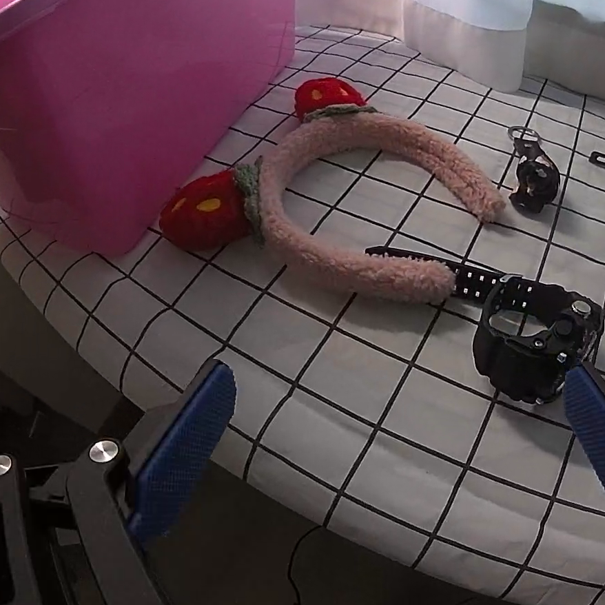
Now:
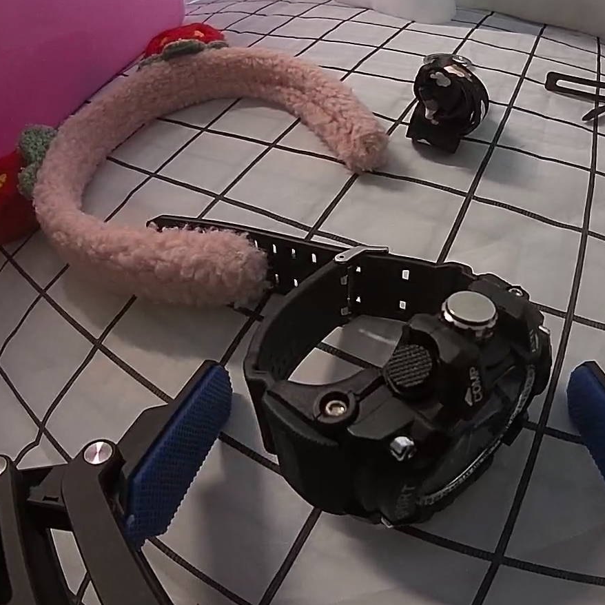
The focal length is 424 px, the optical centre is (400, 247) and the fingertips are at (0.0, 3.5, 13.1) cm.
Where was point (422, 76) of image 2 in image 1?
[528, 168]
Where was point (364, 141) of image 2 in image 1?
[493, 206]
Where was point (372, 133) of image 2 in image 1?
[498, 201]
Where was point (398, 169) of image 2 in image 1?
[507, 222]
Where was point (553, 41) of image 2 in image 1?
[593, 115]
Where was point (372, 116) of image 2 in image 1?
[496, 189]
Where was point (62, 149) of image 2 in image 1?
[270, 184]
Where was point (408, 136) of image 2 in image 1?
[510, 198]
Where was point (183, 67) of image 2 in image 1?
[345, 124]
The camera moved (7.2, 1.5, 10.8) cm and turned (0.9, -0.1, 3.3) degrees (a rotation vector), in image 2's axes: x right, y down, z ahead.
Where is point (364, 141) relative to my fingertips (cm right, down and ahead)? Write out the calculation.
Match in image 1: (493, 206)
Lens distortion: small
With the camera's turn undone = (493, 206) rotated by (-0.9, 0.1, -3.3) degrees = (491, 207)
Disparity in x = 491 − 364 = 127 px
Pixels from centre = 491 − 400 = 91 px
Depth = (focal length × move right − pixels from centre × move ahead) / disparity = (424 × 7.2 − 91 × 10.8) / 127 = (3052.8 − 982.8) / 127 = 2070 / 127 = 16.3 cm
Right of the camera = (x − centre x) × depth / focal length = (364 − 400) × 16.3 / 424 = -1.4 cm
Down from the camera = (y − centre y) × depth / focal length = (141 − 247) × 16.3 / 424 = -4.1 cm
Offset = (right, down, depth) − fingertips = (-1.4, -4.1, 16.3) − (0.0, 3.5, 13.1) = (-1.4, -7.6, 3.2) cm
Is that point where the fingertips would close? no
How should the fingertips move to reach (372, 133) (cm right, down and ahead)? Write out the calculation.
Match in image 1: (498, 201)
Lens distortion: small
With the camera's turn undone = (498, 201) rotated by (-0.9, 0.1, -3.3) degrees = (496, 202)
Disparity in x = 496 − 372 = 124 px
Pixels from centre = 496 − 400 = 96 px
Depth = (focal length × move right − pixels from centre × move ahead) / disparity = (424 × 7.2 − 96 × 10.8) / 124 = (3052.8 − 1036.8) / 124 = 2016 / 124 = 16.3 cm
Right of the camera = (x − centre x) × depth / focal length = (372 − 400) × 16.3 / 424 = -1.1 cm
Down from the camera = (y − centre y) × depth / focal length = (133 − 247) × 16.3 / 424 = -4.4 cm
Offset = (right, down, depth) − fingertips = (-1.1, -4.4, 16.3) − (0.0, 3.5, 13.1) = (-1.1, -7.9, 3.2) cm
Is that point where the fingertips would close? no
